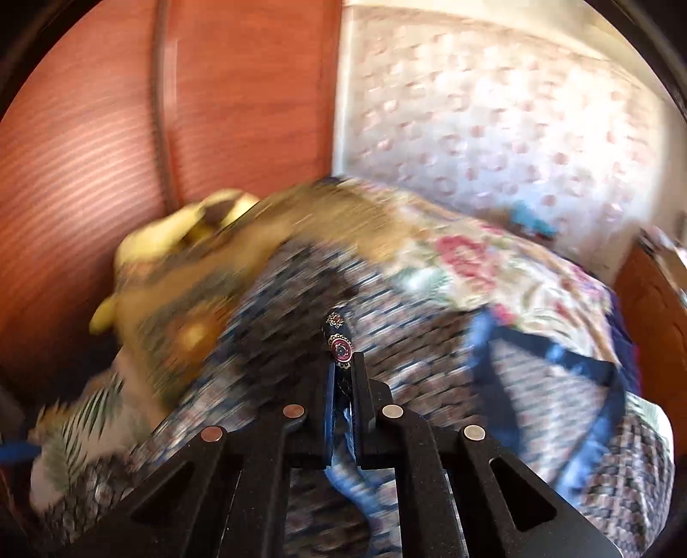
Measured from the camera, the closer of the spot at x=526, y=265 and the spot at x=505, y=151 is the spot at x=526, y=265.
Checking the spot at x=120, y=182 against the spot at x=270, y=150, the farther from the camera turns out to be the spot at x=270, y=150.
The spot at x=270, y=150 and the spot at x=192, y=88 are 366 mm apart.
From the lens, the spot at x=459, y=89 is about 1163 mm away.
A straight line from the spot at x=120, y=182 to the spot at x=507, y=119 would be 1827 mm long.
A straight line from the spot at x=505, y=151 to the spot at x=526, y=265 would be 947 mm long.
